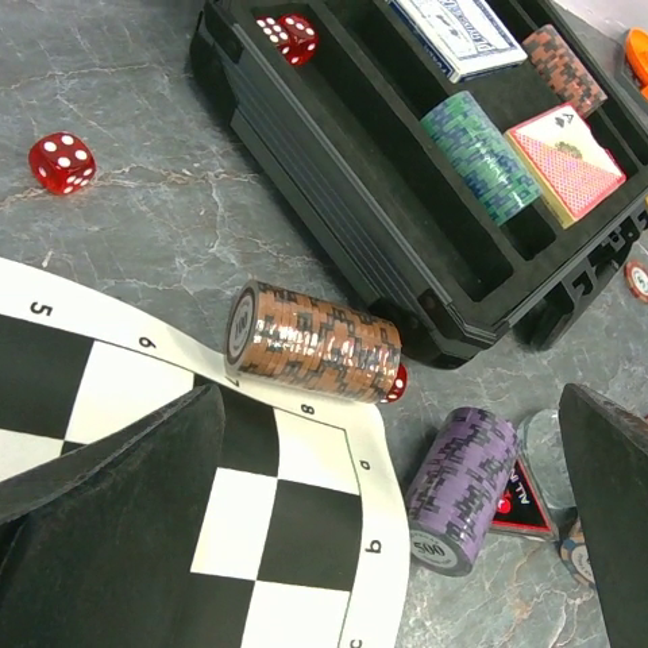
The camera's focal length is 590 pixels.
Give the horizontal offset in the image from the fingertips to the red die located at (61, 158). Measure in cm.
12.7 cm to the left, roughly.
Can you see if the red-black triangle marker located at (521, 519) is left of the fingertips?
No
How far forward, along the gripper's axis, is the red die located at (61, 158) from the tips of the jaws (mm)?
112 mm forward.
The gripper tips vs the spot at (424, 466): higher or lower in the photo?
The gripper tips are higher in the photo.
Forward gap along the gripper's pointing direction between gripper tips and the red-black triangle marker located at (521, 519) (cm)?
3.5 cm along the approach axis.
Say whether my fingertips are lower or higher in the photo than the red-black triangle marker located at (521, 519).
The fingertips are higher in the photo.
